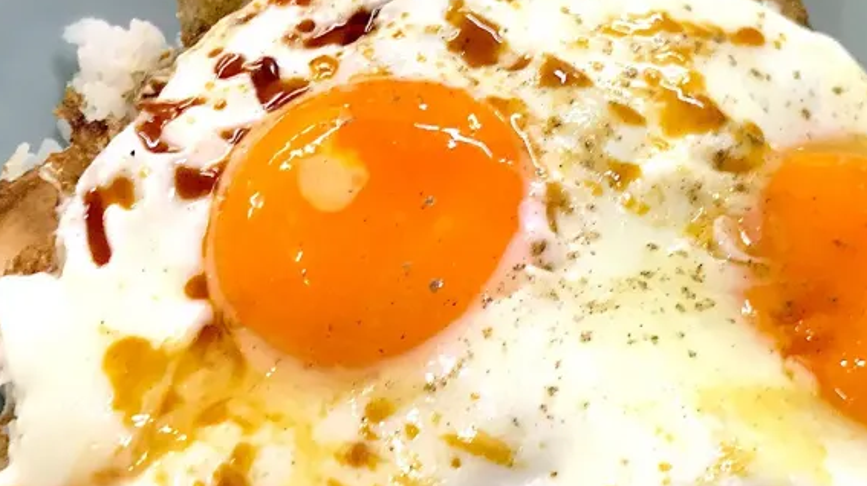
Operator: Let me know the depth of the fried egg. Tell me briefly.
Robot: About 7.1 inches.
Operator: Report the point-to-point distance between the fried egg at (493, 321) and the egg yolk at (364, 219). Tell me briefly.
Robot: About 0.8 inches, straight-line.
Operator: What distance separates point (447, 433) from the camera? Tell me briefly.
Robot: Approximately 6.9 inches.
Operator: How much distance lies between point (165, 292) and point (447, 433), point to point? Tell me briefly.
Robot: They're about 1.6 inches apart.
Operator: How far do you reckon point (751, 364) is from point (250, 413)? Tell me briefly.
Robot: I'd say 2.5 inches.
Operator: I'd like the distance from the camera to the egg yolk at (364, 219). Tell me briefly.
Robot: It's 7.0 inches away.
